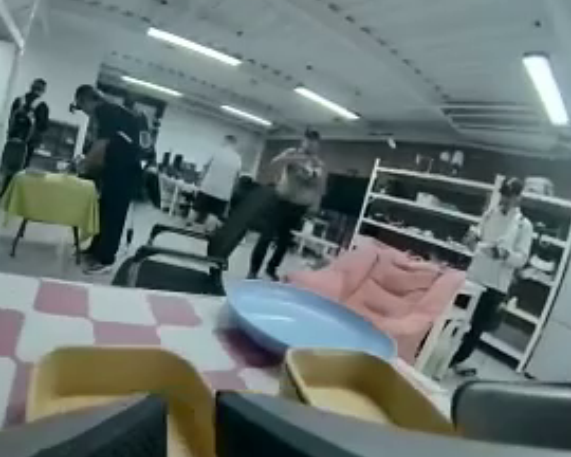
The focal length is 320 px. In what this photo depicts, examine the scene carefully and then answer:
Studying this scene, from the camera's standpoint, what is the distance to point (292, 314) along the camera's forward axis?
52.8cm

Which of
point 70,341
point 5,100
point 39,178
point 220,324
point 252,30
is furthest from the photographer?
point 252,30

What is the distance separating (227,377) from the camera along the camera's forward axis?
0.965 feet

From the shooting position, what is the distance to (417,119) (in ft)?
16.589

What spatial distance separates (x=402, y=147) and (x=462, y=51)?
2.190 m

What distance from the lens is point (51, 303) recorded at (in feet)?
0.944

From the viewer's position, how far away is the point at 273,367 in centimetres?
34.7

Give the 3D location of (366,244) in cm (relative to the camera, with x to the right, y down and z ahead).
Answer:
(49.4, 9.3, 198.7)

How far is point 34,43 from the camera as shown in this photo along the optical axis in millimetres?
3307

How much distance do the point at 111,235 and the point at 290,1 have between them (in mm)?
2614

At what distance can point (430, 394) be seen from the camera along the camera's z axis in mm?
404

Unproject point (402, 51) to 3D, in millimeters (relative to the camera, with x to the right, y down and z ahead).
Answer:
(1382, -1934, 3411)

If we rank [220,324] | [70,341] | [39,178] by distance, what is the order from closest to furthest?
[70,341] → [220,324] → [39,178]

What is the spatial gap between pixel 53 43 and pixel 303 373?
5.408 m

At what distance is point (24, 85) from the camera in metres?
3.406

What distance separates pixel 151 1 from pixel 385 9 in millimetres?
2555

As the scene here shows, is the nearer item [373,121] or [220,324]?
[220,324]

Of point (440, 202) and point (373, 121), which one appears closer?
point (440, 202)

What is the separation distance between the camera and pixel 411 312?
1571 mm

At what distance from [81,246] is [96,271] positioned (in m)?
0.439

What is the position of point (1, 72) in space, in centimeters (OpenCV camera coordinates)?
(-396.4, -242.6, 319.1)

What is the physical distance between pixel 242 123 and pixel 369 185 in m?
2.430

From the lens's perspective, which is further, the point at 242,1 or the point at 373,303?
the point at 242,1
